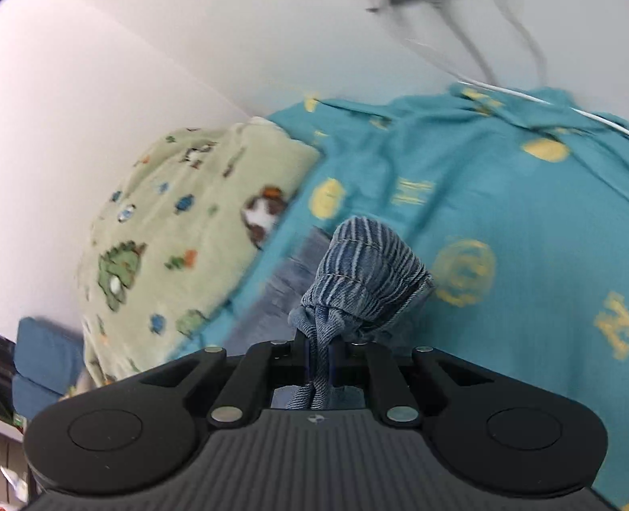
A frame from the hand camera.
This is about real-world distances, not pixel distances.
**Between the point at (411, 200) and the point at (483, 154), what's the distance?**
About 0.110 meters

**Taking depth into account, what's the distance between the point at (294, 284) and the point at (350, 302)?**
About 0.268 meters

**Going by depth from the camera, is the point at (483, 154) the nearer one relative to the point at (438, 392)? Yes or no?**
No

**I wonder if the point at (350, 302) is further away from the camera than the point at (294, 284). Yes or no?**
No

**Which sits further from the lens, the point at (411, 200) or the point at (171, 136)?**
The point at (171, 136)

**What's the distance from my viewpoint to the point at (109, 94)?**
About 0.821 meters

